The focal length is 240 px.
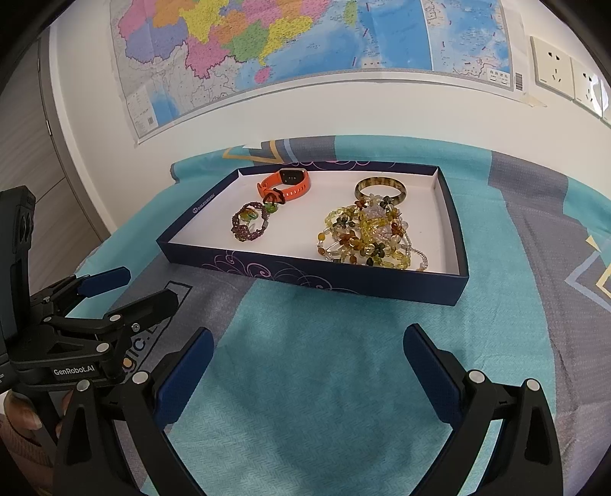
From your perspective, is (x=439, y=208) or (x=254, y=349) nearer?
(x=254, y=349)

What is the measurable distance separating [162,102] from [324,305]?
60.8cm

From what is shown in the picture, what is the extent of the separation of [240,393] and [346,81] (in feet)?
1.310

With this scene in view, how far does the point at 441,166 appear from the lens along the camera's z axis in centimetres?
28.6

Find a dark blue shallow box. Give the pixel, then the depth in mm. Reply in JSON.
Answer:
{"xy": [305, 273], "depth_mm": 168}

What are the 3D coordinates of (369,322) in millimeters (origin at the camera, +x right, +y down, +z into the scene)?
(41, 39, 149)

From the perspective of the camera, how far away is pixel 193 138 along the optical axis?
0.446 m

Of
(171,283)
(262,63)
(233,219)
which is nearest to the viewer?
(171,283)

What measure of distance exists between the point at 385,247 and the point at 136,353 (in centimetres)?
23.4

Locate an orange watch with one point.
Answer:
[286, 185]

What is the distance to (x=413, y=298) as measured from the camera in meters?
0.149

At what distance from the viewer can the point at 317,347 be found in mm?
143

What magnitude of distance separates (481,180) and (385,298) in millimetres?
281

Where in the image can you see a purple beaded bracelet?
(250,223)

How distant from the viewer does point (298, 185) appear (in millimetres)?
273

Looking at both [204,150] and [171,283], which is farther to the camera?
[204,150]

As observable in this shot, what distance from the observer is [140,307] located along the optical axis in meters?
0.110

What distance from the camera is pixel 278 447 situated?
99mm

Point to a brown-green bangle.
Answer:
(379,188)

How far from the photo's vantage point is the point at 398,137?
29.9 centimetres

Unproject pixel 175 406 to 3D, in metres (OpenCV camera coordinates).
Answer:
(-0.048, 0.052, 0.063)
